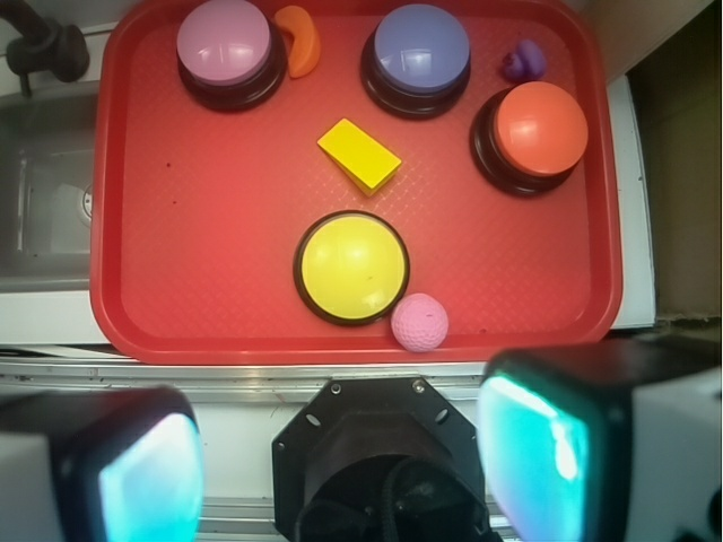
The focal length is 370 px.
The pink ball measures 42 millimeters across.
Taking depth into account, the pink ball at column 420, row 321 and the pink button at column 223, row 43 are 247 millimeters apart.
